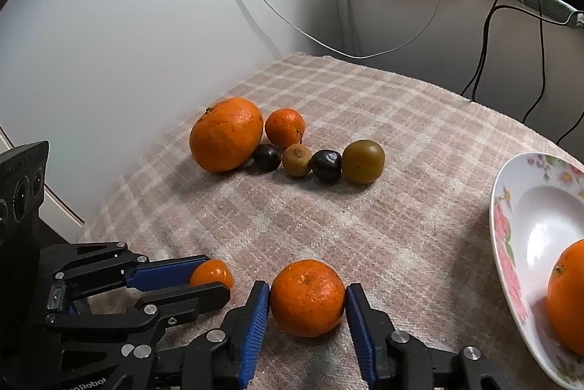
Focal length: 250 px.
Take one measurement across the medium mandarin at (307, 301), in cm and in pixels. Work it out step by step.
Actual size ≈ 3.9 cm
Edges: (307, 259), (307, 337)
Size in pixels = 337 - 259 = 78 px
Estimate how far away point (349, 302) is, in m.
0.111
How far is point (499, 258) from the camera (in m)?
0.099
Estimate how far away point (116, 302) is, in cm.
16.3
